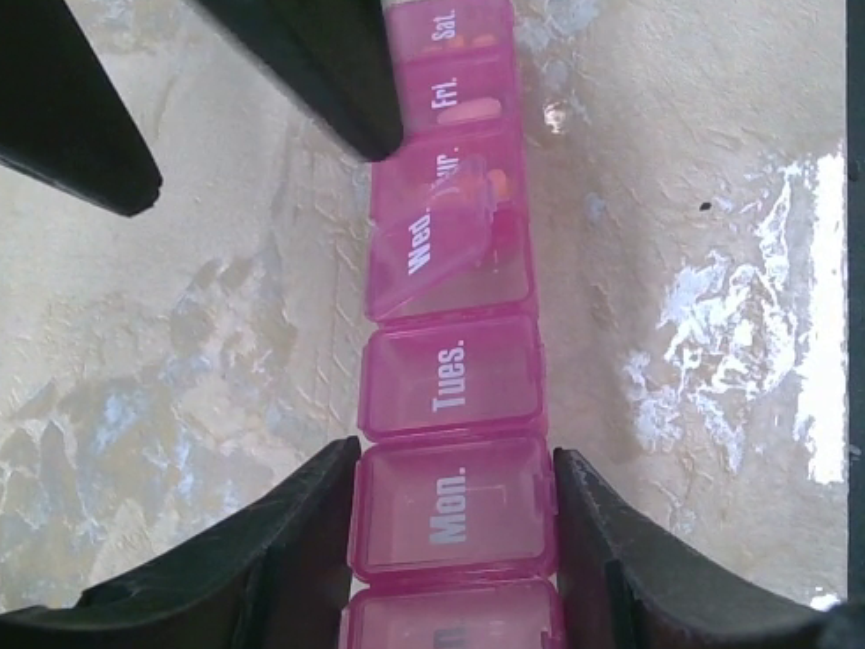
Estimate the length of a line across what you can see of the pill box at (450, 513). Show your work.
Real size ≈ 2.6 cm
Opposite edges: (446, 443), (455, 580)
Size in pixels = √((455 − 446)² + (580 − 443)²) = 137 px
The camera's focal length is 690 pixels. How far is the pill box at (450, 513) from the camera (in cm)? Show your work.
Distance = focal length × real size ÷ size in pixels = 690 × 2.6 ÷ 137 = 13.1 cm
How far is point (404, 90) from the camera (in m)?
0.19
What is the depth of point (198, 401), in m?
0.23
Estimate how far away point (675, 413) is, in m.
0.20
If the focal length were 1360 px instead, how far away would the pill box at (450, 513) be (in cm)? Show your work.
Distance = focal length × real size ÷ size in pixels = 1360 × 2.6 ÷ 137 = 25.8 cm
